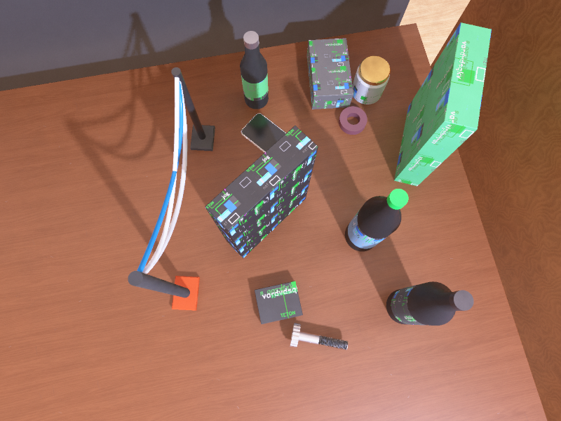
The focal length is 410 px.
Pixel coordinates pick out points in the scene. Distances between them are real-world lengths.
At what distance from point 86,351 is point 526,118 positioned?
3.626 ft

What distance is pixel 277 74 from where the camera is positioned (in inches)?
41.29

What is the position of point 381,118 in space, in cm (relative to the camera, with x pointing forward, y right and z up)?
(101.9, 25.2, 22.8)

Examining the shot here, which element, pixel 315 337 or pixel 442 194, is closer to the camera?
pixel 315 337

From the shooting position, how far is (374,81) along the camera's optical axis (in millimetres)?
934

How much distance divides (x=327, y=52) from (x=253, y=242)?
0.497 metres

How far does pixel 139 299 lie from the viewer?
90.1 cm

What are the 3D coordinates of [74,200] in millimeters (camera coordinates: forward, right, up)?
(958, -482, 24)

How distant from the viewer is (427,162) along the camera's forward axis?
84.3cm

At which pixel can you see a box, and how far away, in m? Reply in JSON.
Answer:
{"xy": [444, 105], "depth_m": 0.704}

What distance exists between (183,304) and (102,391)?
23.8 cm

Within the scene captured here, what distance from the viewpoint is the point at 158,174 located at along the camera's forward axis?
38.44 inches

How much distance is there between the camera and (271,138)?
0.994 meters

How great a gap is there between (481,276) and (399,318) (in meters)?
0.234

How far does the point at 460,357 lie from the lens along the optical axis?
0.876 meters

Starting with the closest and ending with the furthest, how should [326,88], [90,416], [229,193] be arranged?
1. [229,193]
2. [90,416]
3. [326,88]

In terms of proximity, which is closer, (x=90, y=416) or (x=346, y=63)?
(x=90, y=416)

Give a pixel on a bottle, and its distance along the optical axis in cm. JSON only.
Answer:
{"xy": [254, 73], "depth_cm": 88.0}

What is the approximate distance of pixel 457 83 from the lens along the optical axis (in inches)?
27.69
